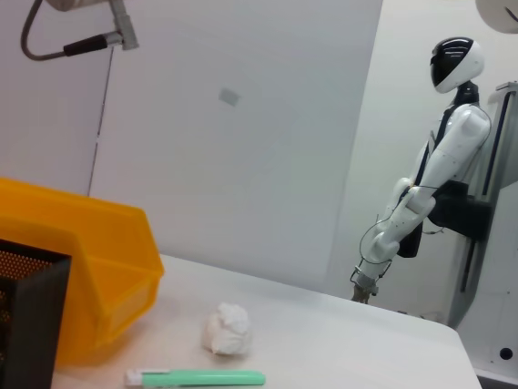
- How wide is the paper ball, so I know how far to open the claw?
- 4 centimetres
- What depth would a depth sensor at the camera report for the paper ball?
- 54 centimetres
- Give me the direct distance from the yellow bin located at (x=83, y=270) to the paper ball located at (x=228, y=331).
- 17 centimetres
